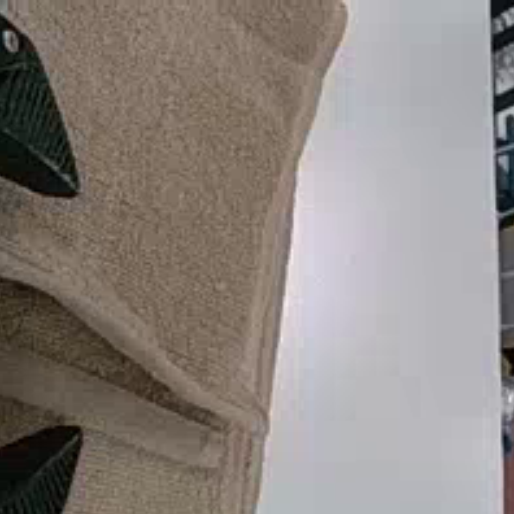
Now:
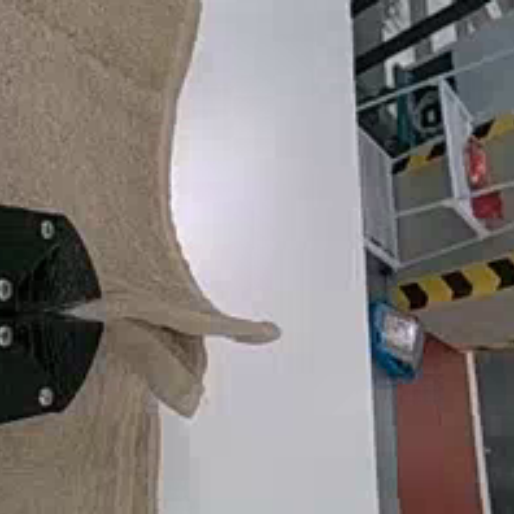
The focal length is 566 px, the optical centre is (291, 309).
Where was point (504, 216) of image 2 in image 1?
out of view
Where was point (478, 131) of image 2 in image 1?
out of view
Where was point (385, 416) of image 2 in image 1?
hidden
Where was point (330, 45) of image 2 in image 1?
[473, 111]
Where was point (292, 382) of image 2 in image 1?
out of view
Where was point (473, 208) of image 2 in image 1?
out of view
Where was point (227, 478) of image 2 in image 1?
out of view
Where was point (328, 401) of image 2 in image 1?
out of view
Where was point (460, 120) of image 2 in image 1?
out of view
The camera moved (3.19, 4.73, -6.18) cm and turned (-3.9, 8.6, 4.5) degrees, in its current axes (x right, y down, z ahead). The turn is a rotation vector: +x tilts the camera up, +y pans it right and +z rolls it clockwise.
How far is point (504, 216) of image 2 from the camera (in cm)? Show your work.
Same point in image 1: out of view, so can't triangulate
Depth by eye ≈ 214.9 cm
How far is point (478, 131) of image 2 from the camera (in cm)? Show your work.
Same point in image 1: out of view, so can't triangulate
Depth by eye ≈ 235.8 cm
